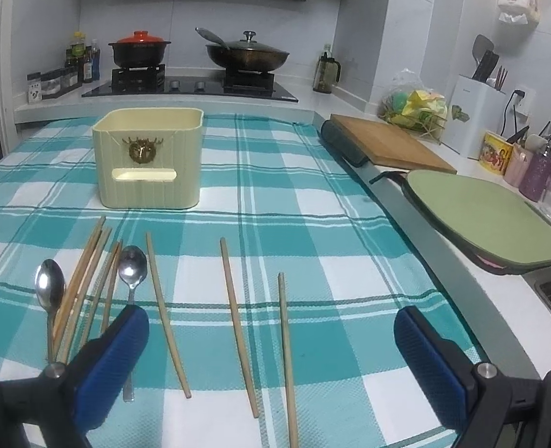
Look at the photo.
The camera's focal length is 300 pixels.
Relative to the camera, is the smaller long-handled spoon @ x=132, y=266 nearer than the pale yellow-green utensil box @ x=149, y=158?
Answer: Yes.
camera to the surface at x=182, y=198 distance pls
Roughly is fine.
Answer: About 42 cm.
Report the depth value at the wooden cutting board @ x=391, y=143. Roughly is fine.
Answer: About 62 cm.
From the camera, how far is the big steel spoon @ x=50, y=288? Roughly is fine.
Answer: About 24 cm.
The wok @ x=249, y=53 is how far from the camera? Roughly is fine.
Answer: About 89 cm.
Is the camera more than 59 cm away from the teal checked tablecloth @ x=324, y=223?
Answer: No.
